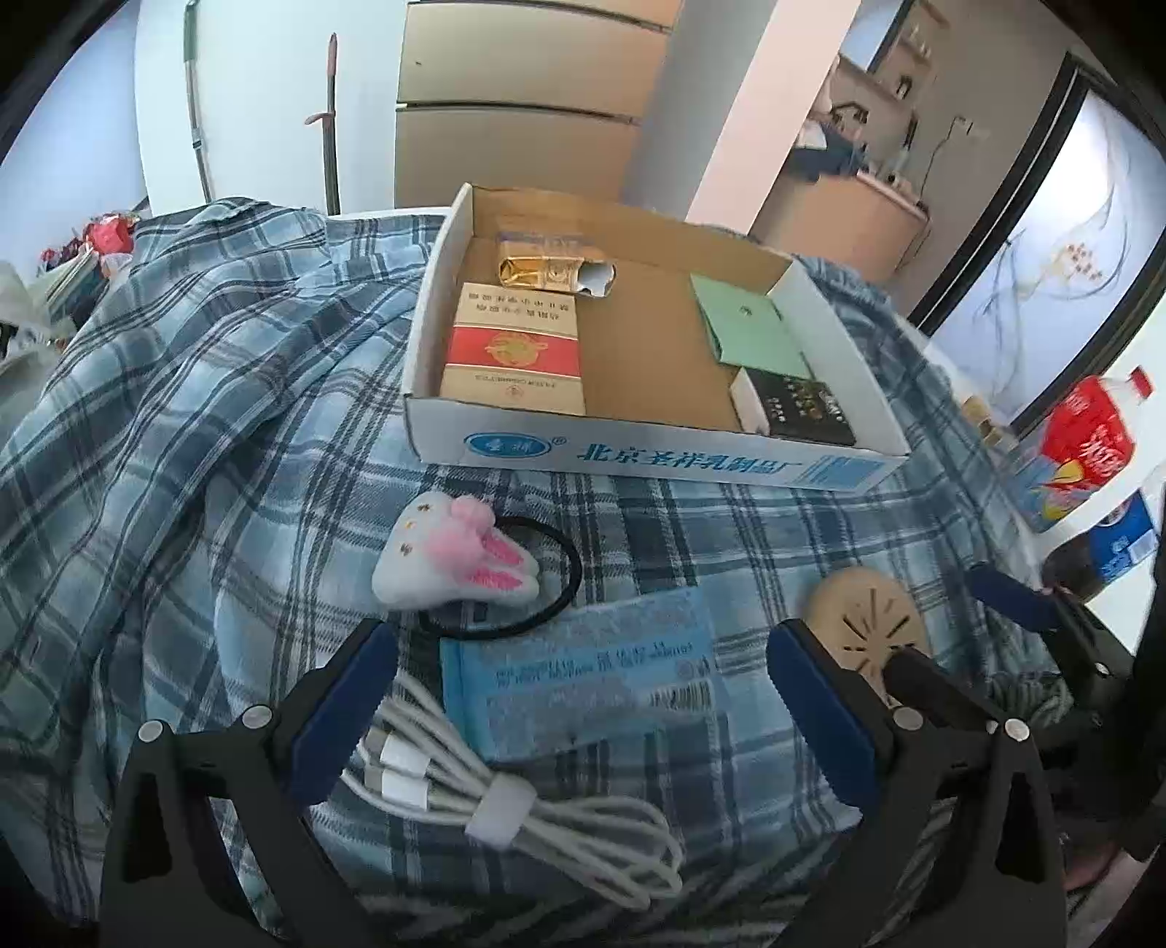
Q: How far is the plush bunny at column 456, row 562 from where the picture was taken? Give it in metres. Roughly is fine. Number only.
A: 0.13
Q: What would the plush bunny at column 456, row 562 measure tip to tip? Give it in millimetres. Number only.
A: 47
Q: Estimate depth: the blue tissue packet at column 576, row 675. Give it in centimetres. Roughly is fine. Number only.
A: 12
